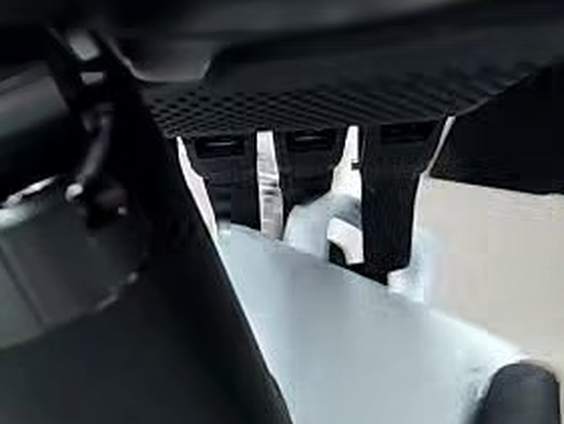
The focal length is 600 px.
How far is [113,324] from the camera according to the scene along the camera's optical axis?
0.064m

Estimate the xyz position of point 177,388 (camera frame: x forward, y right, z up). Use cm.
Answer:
(7.0, -1.3, -2.1)

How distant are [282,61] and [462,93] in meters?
0.030

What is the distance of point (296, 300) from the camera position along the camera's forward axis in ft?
0.566

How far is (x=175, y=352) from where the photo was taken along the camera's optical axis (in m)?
0.069

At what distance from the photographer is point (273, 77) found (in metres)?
0.066

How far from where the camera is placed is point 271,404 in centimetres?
8.3

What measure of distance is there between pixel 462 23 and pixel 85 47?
3.5 cm

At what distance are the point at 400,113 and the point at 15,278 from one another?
0.058m

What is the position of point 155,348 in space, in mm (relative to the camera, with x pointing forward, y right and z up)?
(68, -15, -16)

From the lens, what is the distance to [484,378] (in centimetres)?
18.5

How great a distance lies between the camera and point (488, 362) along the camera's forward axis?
0.188 meters

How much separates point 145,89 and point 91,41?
12mm

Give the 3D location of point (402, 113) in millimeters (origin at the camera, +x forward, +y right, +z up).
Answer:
(91, 17, 14)

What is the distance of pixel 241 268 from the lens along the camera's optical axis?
169 mm

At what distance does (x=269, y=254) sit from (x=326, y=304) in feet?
0.072

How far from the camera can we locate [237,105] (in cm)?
8.3
